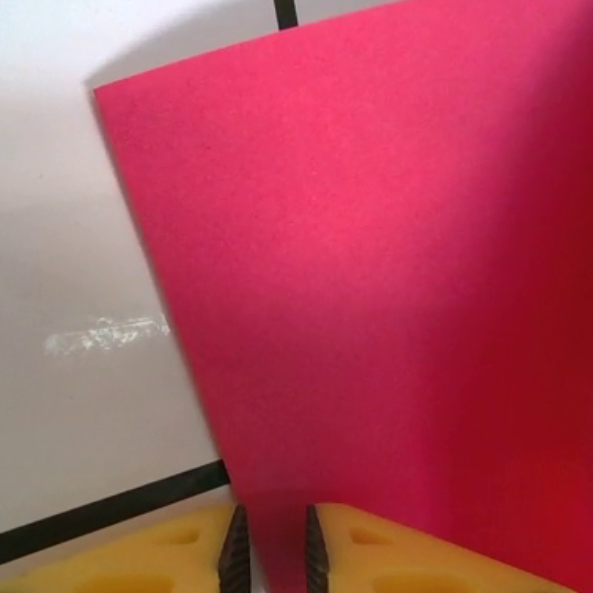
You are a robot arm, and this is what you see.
<question>I want to touch the paper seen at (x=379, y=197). How should I move, in my own frame?
(A) right: 1.8 centimetres, down: 4.2 centimetres, forward: 3.3 centimetres
(B) right: 1.8 centimetres, up: 4.2 centimetres, forward: 3.3 centimetres</question>
<answer>(B) right: 1.8 centimetres, up: 4.2 centimetres, forward: 3.3 centimetres</answer>
